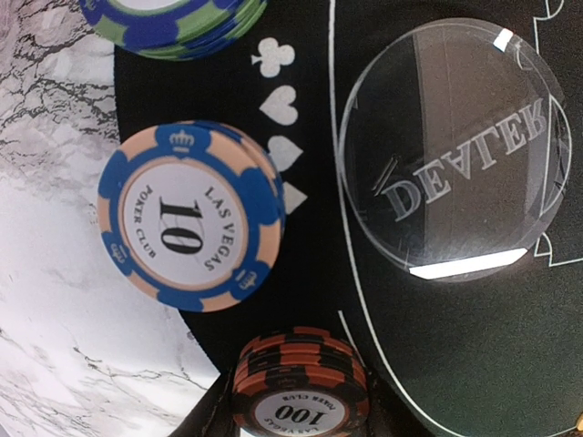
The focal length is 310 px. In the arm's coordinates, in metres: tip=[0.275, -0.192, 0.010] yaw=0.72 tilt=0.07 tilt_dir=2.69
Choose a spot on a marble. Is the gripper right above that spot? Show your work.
Marble: at (100, 361)
Spot straight below the gripper: (300, 384)
Gap right in the picture ≈ -0.083 m
Gap up in the picture ≈ -0.005 m (as if seen from straight overhead; perspective puts the point's pixel above the landing spot)
Picture right, in the arm's axes = (cos(yaw), sin(yaw)) = (cos(0.72), sin(0.72)) = (0.752, 0.659)
Picture up, in the arm's axes = (-sin(yaw), cos(yaw)) = (-0.659, 0.752)
Move = gap right × picture right + gap up × picture up = -0.083 × (0.752, 0.659) + (-0.005) × (-0.659, 0.752) = (-0.059, -0.058) m
Target = tip + move = (0.275, -0.192) + (-0.059, -0.058) = (0.216, -0.250) m
Length of the move = √((-0.059)² + (-0.058)²) = 0.083 m
Lined up (within 0.02 m)? 0.083 ≥ 0.02, so no
